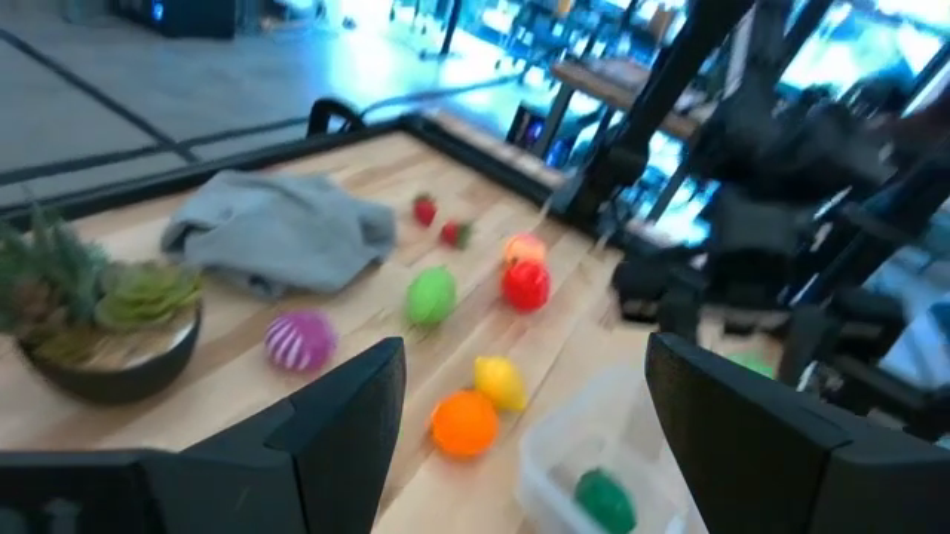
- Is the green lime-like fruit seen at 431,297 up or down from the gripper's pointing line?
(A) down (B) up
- A
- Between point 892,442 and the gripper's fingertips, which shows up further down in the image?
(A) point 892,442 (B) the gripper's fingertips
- A
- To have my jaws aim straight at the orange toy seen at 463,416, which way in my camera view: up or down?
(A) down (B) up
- A
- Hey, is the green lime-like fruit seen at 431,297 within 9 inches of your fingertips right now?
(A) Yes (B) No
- B
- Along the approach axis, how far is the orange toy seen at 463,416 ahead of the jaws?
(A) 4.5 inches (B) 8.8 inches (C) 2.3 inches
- B
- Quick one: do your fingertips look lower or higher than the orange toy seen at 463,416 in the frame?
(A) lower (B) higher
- B
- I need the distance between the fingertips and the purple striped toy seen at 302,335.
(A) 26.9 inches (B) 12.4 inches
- B
